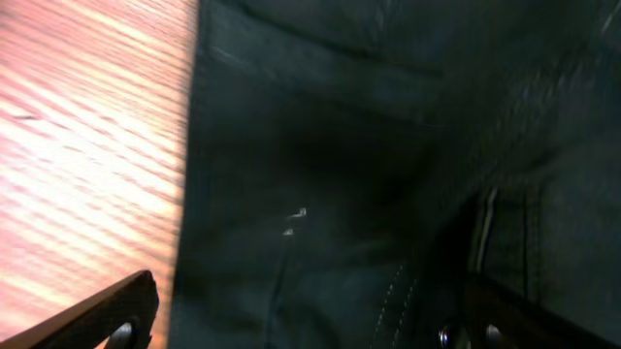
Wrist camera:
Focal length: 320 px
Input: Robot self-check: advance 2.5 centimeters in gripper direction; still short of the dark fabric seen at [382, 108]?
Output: yes
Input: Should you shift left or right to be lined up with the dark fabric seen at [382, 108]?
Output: right
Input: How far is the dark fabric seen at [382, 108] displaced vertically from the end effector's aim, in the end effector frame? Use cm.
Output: up by 4.5 centimeters
